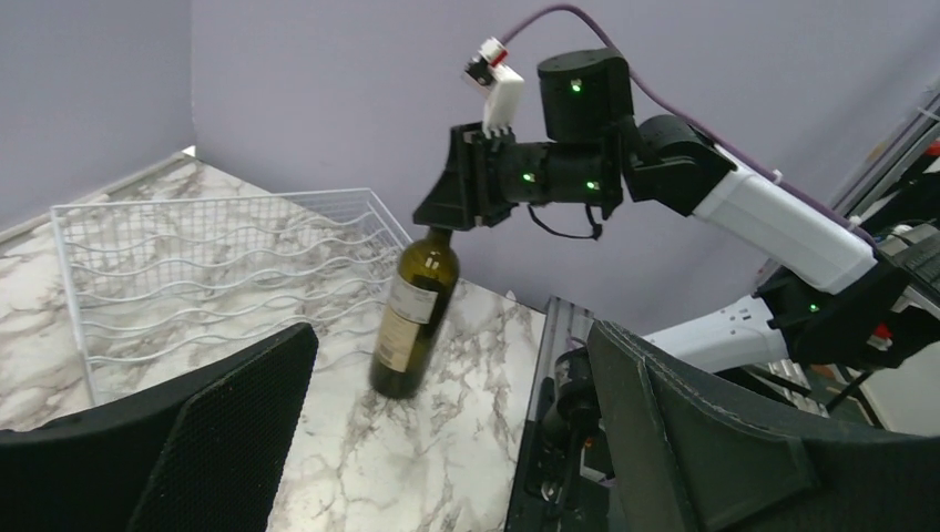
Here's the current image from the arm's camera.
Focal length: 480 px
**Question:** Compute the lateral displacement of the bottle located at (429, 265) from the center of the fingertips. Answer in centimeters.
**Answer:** I'd say 4.0cm to the left.

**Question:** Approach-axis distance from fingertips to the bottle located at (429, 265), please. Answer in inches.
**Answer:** 10.3in more.

